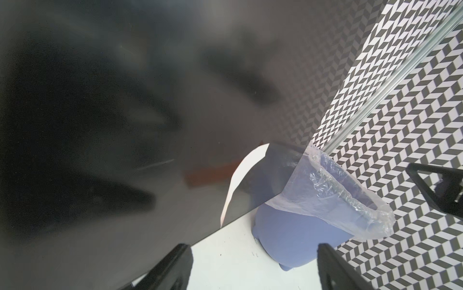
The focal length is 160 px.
Query: How should I move, left or right, to get my gripper in line with the blue bin at [301, 234]?
Result: Right
Query: The blue bin at [301, 234]: still ahead of the fingertips after they advance 100 millimetres in the direction they face? Yes or no?
Result: Yes
